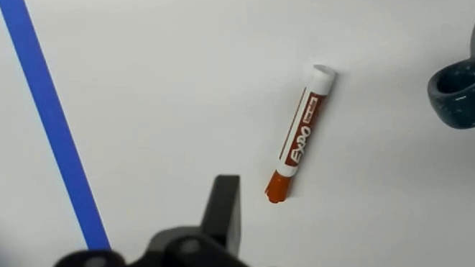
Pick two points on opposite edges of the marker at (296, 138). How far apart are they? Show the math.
Physical size: about 12.0 cm
Edge pixels: (271, 201), (326, 67)
Apparent size = sqrt((326 - 271)^2 + (201 - 67)^2) = 145 px
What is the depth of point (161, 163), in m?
0.461
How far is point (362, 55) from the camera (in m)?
0.397
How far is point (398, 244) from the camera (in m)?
0.448
